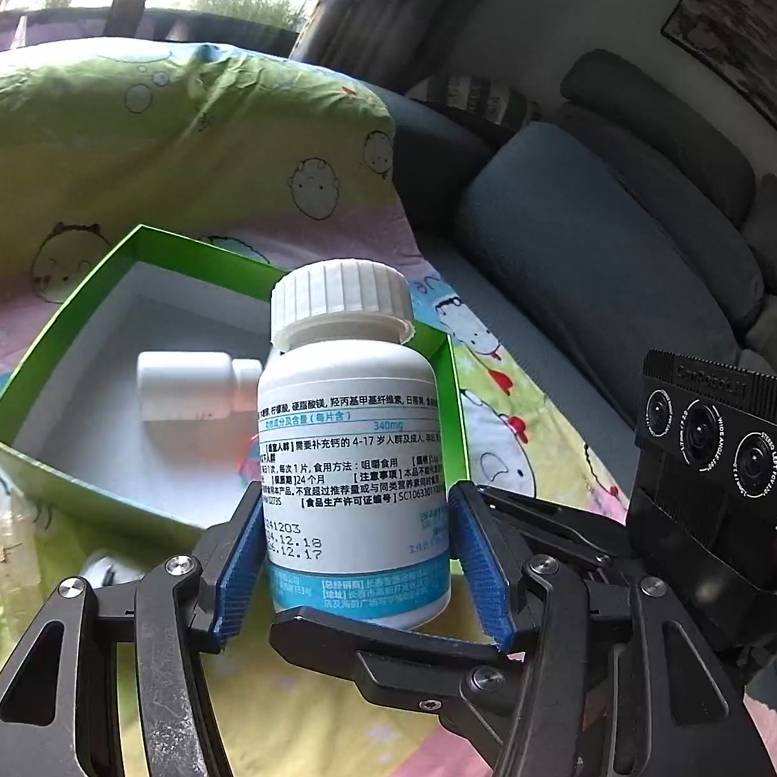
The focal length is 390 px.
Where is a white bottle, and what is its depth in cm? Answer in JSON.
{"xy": [347, 408], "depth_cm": 8.8}
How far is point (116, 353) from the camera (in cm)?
25.8
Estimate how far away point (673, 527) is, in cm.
9.2
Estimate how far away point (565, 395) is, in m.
0.556
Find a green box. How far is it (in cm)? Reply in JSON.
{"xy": [163, 290], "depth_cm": 28.9}
